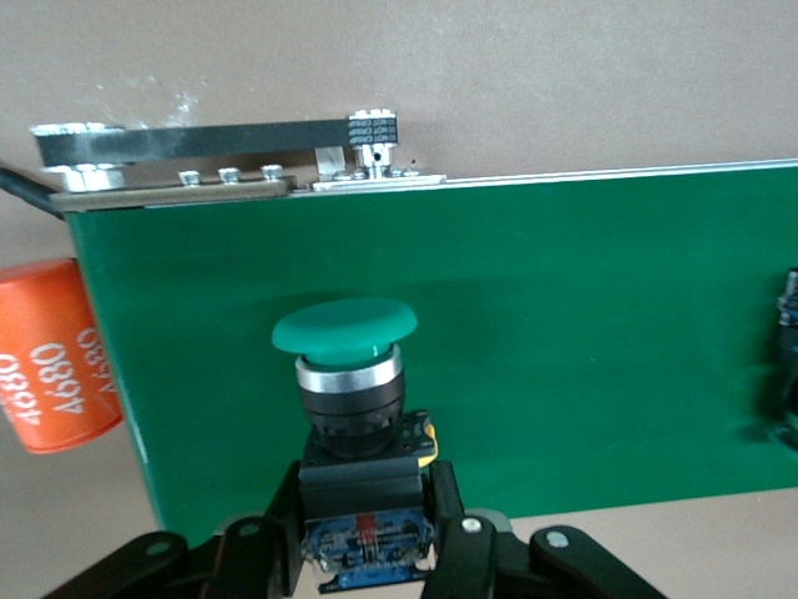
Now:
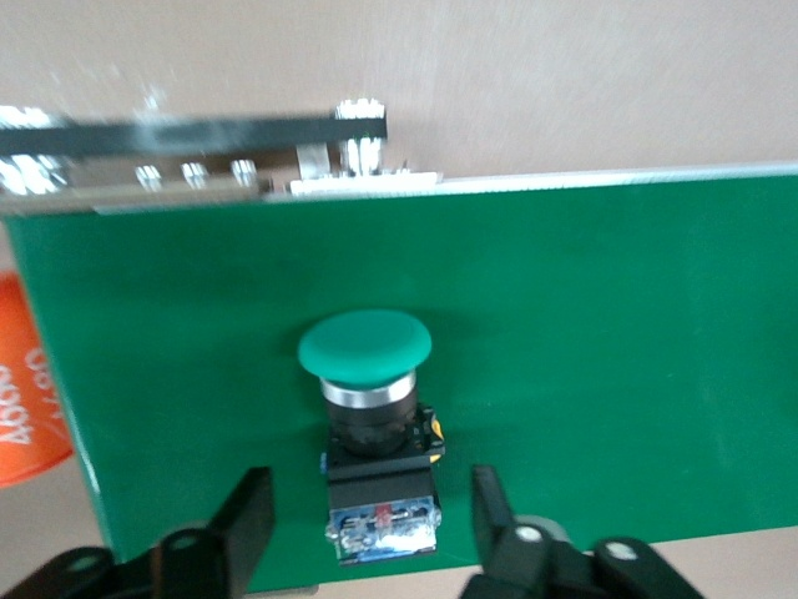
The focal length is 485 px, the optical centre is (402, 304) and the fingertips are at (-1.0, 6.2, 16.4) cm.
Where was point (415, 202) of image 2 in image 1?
[423, 198]
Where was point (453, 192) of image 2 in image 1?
[457, 186]
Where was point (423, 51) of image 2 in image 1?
[429, 58]
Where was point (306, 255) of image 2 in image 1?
[327, 244]
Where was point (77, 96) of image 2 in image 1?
[120, 103]
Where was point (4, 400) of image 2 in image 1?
[61, 374]
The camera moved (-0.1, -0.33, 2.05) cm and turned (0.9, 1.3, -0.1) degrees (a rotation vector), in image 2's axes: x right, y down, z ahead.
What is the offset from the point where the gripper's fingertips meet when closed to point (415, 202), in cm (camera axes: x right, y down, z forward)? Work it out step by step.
Same point in image 1: (423, 198)
Lens distortion: small
Corrected for the turn = (423, 198) rotated by (-0.9, -1.3, 0.1) degrees = (412, 206)
Parallax in y = 206 - 202 = 4 px, too small to triangulate
Estimated depth ≈ 14.9 cm
Right of the camera = (x - centre x) × depth / focal length = (415 - 402) × 14.9 / 485 = 0.4 cm
Down from the camera = (y - centre y) × depth / focal length = (202 - 304) × 14.9 / 485 = -3.1 cm
Offset = (right, down, depth) - fingertips = (0.4, -3.1, 14.9) - (-1.0, 6.2, 16.4) = (1.4, -9.3, -1.5) cm
Would the fingertips close on that exact spot? no
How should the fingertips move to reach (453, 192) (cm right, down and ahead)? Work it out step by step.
Same point in image 1: (457, 186)
Lens distortion: small
Corrected for the turn = (457, 186) rotated by (-0.9, -1.3, 0.1) degrees = (446, 194)
Parallax in x = 446 - 453 = -7 px, too small to triangulate
Estimated depth ≈ 14.9 cm
Right of the camera = (x - centre x) × depth / focal length = (453 - 402) × 14.9 / 485 = 1.6 cm
Down from the camera = (y - centre y) × depth / focal length = (192 - 304) × 14.9 / 485 = -3.4 cm
Offset = (right, down, depth) - fingertips = (1.6, -3.4, 14.9) - (-1.0, 6.2, 16.4) = (2.6, -9.6, -1.5) cm
Would the fingertips close on that exact spot? no
